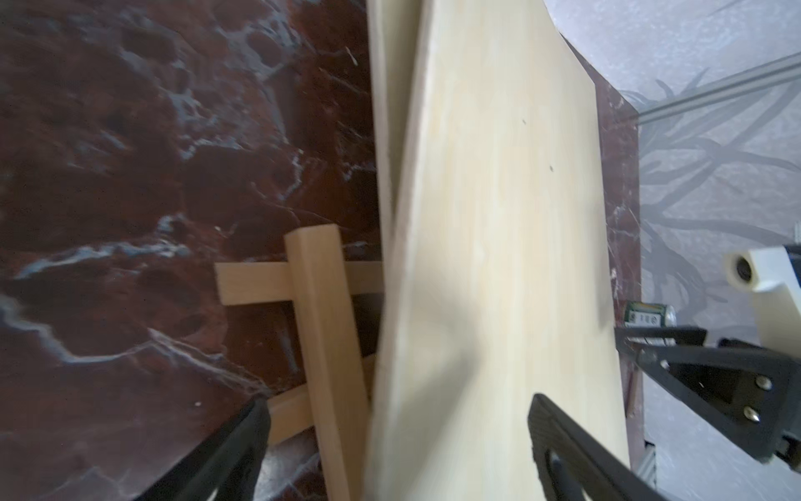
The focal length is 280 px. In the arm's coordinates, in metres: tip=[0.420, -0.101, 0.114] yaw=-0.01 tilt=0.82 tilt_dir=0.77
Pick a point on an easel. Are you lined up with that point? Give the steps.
Easel: pixel (322, 348)
Going straight down, the gripper lands at: (335, 366)
Offset right in the picture ≈ -0.006 m
Offset up in the picture ≈ 0.009 m
Picture right, in the arm's axes = (cos(yaw), sin(yaw)) = (cos(-0.01), sin(-0.01)) = (1.000, -0.010)
Picture up, in the arm's axes = (-sin(yaw), cos(yaw)) = (0.010, 1.000)
Move = offset right * picture right + offset up * picture up = -0.006 * (1.000, -0.010) + 0.009 * (0.010, 1.000) = (-0.006, 0.009) m
Goal = tip + move = (0.420, -0.101) + (-0.006, 0.009) = (0.414, -0.092) m
Distance to move = sqrt((-0.006)^2 + 0.009^2) = 0.011 m
Lined up (within 0.02 m)? 0.011 < 0.02, so yes
